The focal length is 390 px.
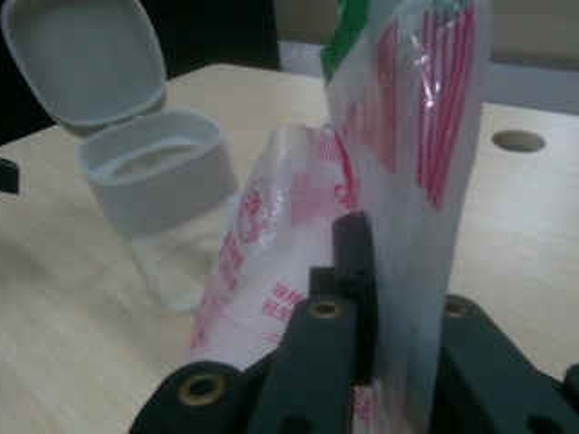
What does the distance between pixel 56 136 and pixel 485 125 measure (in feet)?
1.730

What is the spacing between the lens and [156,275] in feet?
0.786

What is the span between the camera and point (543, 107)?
174.5 cm

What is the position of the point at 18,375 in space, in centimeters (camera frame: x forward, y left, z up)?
(24.3, 15.7, -9.2)

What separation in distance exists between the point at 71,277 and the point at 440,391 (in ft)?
1.012

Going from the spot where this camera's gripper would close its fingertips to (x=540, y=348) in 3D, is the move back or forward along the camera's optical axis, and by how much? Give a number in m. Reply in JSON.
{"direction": "forward", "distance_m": 0.084}

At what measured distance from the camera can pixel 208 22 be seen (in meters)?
1.081

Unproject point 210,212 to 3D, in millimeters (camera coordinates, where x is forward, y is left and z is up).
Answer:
(225, 43, 2)

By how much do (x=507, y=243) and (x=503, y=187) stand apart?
0.235 feet

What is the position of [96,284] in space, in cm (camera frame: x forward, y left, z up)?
(29.5, 13.8, -4.9)

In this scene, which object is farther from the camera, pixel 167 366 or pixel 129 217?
pixel 167 366

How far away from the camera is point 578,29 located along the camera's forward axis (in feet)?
3.840

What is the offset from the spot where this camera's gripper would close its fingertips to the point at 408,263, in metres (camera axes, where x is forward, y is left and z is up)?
(-0.047, 0.000, 0.001)

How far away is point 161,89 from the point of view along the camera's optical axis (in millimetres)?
268

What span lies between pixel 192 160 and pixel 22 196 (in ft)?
1.024

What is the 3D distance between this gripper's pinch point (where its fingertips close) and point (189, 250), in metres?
0.143

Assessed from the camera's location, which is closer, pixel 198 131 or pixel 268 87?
pixel 198 131

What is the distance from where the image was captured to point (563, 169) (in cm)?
31.9

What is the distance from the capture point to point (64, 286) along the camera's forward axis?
300 millimetres

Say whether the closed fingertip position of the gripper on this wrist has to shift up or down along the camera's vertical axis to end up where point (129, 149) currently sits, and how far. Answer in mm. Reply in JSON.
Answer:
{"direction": "up", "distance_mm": 50}

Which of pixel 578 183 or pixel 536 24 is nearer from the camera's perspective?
pixel 578 183

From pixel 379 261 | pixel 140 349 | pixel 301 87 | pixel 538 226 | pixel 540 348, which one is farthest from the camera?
pixel 301 87

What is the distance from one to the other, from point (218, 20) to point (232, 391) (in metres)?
1.207

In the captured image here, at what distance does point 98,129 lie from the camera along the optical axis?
25.1 centimetres

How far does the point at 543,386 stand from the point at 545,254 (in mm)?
241

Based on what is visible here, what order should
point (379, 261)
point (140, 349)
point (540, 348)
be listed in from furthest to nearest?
point (140, 349) → point (540, 348) → point (379, 261)

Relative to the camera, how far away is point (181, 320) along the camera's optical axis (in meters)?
0.254
